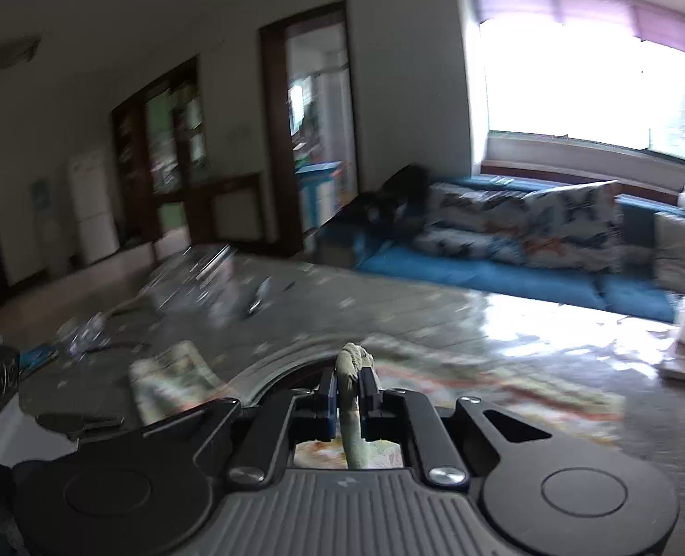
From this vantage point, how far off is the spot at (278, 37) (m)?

The spot at (278, 37) is at a depth of 2.32 m.

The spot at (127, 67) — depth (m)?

In this image, the depth of the spot at (127, 67) is roughly 3.31 m.

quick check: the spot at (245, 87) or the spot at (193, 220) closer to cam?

Between the spot at (245, 87) and the spot at (193, 220), the one more in the foreground is the spot at (245, 87).

